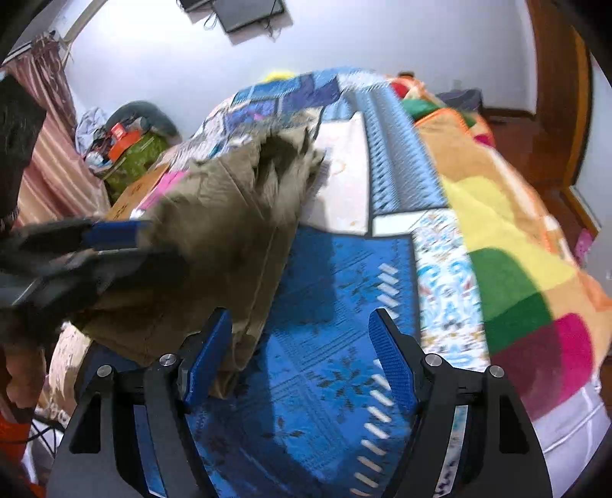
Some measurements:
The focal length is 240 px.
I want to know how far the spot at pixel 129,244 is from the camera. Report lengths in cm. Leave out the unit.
13.5

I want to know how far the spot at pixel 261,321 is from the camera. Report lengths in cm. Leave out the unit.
14.1

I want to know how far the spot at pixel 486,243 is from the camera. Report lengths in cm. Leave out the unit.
16.1

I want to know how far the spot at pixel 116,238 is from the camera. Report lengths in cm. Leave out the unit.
12.6

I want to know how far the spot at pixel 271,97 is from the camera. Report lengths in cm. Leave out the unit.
66.1

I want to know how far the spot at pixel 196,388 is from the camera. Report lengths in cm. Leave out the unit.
6.4

